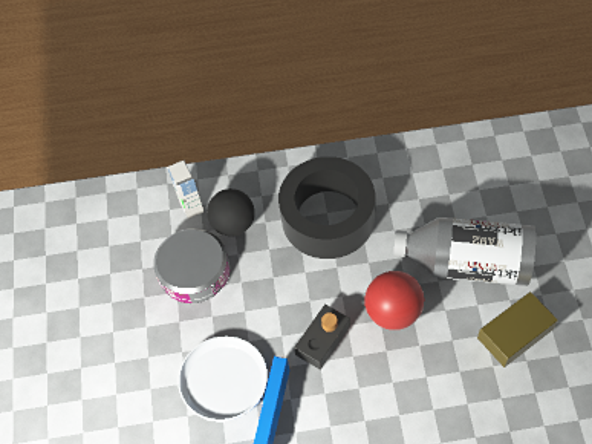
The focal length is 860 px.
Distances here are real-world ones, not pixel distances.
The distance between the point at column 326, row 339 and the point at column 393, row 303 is 87 millimetres.
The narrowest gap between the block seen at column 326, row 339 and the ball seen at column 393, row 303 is 20 millimetres.
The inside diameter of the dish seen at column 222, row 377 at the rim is 95 millimetres.
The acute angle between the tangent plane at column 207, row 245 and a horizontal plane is 1°.
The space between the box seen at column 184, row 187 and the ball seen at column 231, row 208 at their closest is 14 millimetres.
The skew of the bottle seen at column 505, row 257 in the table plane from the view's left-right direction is 8°.
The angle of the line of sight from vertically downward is 31°.
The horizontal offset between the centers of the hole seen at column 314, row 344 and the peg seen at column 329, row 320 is 29 millimetres.
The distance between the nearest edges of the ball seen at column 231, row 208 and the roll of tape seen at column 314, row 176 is 30 millimetres.
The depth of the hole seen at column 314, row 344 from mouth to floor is 3 millimetres.
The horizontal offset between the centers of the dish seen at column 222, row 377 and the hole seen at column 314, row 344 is 107 millimetres.
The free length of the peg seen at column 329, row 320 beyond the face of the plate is 13 millimetres.
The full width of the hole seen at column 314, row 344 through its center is 14 millimetres.
